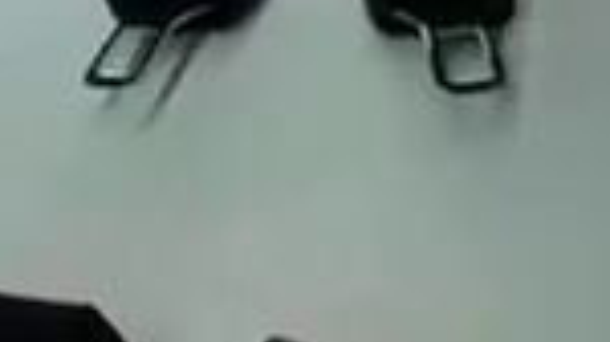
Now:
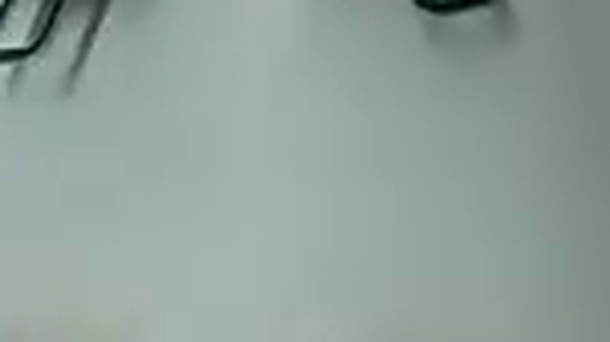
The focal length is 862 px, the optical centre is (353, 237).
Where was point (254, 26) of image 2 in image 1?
[310, 82]
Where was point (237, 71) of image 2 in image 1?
[292, 117]
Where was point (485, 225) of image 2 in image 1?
[467, 263]
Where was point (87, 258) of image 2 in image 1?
[151, 250]
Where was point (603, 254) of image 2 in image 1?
[558, 296]
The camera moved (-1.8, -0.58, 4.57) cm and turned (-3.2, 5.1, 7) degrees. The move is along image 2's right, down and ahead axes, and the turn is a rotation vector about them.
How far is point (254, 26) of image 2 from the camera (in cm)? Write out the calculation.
Same point in image 1: (310, 82)
Lens distortion: small
Corrected for the turn = (310, 82) rotated by (3.2, -5.1, -7) degrees = (210, 41)
Disparity in x = 210 − 254 = -44 px
Pixels from centre = 210 − 353 = -143 px
Depth = (focal length × move right − pixels from centre × move ahead) / disparity = (862 × (-1.8) − (-143) × 4.57) / (-44) = (-1551.6 − (-653.51)) / (-44) = -898.09 / (-44) = 20.4 cm
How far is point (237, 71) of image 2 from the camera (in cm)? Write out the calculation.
Same point in image 1: (292, 117)
Lens distortion: small
Corrected for the turn = (292, 117) rotated by (3.2, -5.1, -7) degrees = (196, 79)
Disparity in x = 196 − 237 = -41 px
Pixels from centre = 196 − 353 = -157 px
Depth = (focal length × move right − pixels from centre × move ahead) / disparity = (862 × (-1.8) − (-157) × 4.57) / (-41) = (-1551.6 − (-717.49)) / (-41) = -834.11 / (-41) = 20.3 cm
